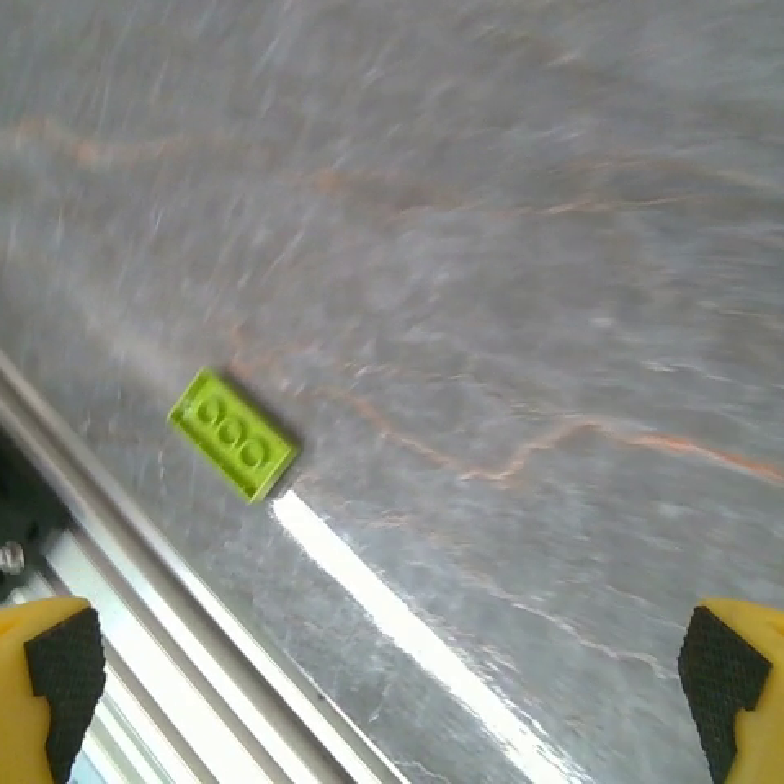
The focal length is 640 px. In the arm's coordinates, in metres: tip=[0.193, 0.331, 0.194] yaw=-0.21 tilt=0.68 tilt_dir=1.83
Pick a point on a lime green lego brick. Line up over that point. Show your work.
Lime green lego brick: at (231, 433)
Going straight down, the gripper lands at: (541, 529)
Gap right in the image ~ -0.144 m
Gap up in the image ~ 0.043 m
Image right, in the arm's axes = (cos(yaw), sin(yaw)) = (cos(-0.21), sin(-0.21)) = (0.978, -0.208)
Image up, in the arm's axes = (-sin(yaw), cos(yaw)) = (0.208, 0.978)
Move = gap right * image right + gap up * image up = -0.144 * (0.978, -0.208) + 0.043 * (0.208, 0.978) = (-0.132, 0.072) m
Goal = tip + move = (0.193, 0.331) + (-0.132, 0.072) = (0.061, 0.403) m
Distance to move = sqrt((-0.132)**2 + 0.072**2) = 0.150 m
Already lined up (within 0.02 m)? 0.150 >= 0.02, so no
